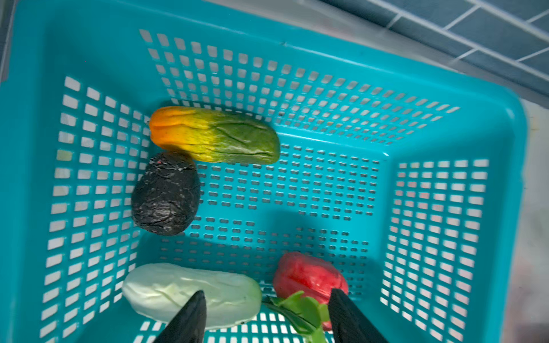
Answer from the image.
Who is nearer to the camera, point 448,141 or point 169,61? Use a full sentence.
Between point 448,141 and point 169,61, the lens is nearest to point 169,61.
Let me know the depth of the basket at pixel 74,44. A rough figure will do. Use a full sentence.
The basket at pixel 74,44 is at a depth of 0.12 m.
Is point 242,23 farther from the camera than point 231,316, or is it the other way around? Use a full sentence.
Between point 242,23 and point 231,316, the greater distance from the camera belongs to point 231,316.
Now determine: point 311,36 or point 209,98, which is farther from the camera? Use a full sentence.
In this photo, of point 311,36 and point 209,98, the more distant one is point 209,98.
